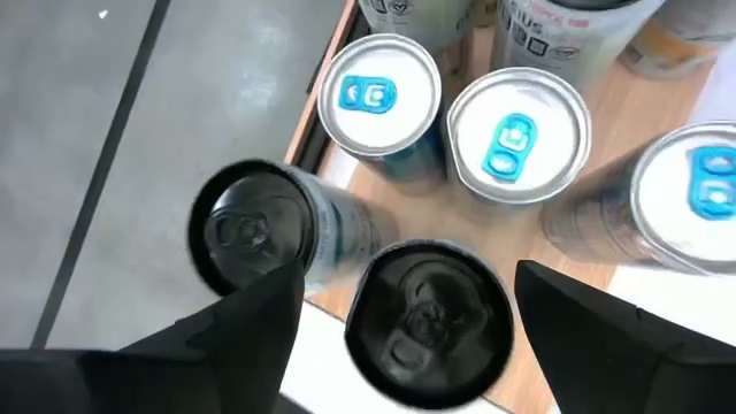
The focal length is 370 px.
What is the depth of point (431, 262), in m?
0.124
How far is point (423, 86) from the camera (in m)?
0.148
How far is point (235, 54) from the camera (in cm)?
134.8
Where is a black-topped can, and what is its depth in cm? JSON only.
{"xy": [428, 316], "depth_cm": 12.1}
